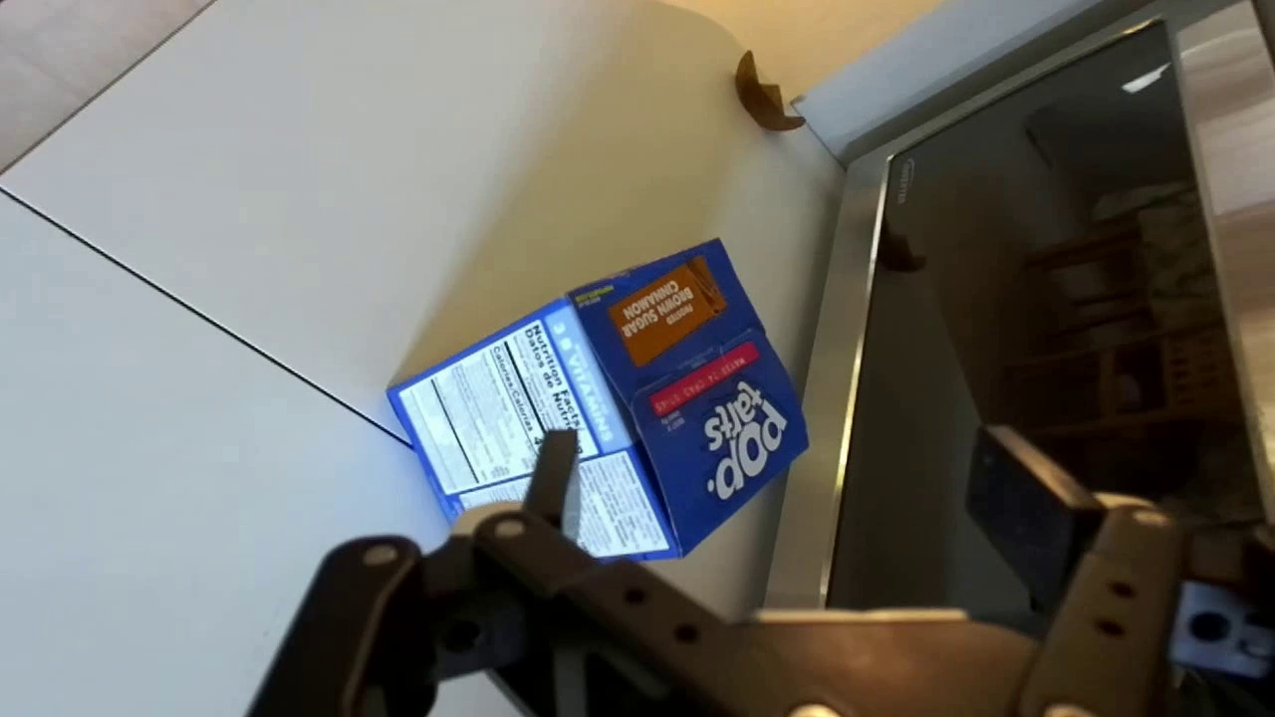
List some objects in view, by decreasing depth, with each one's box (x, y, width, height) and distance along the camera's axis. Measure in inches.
brown curved object: [735, 51, 71, 80], 22.5 in
stainless steel microwave: [766, 0, 509, 612], 15.8 in
blue pop-tarts box: [387, 240, 421, 320], 9.9 in

